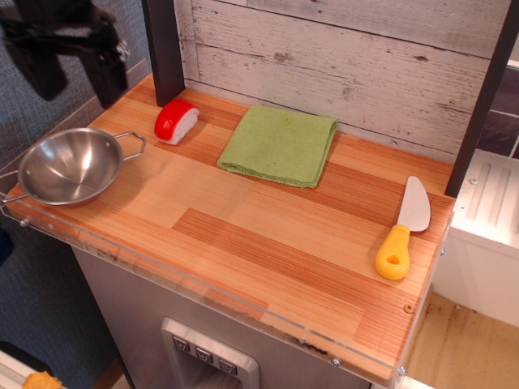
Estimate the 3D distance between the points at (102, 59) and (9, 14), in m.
0.078
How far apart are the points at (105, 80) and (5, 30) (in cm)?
8.8
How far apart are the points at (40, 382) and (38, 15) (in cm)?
22.3
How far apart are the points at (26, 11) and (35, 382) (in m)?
0.227
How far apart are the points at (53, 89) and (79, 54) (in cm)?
6.9
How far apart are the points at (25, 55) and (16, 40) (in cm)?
1.1
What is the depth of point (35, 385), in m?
0.240
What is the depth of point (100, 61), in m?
0.325
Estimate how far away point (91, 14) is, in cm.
31.9
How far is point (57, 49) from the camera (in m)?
0.342
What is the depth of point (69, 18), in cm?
31.9
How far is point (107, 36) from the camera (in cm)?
31.8
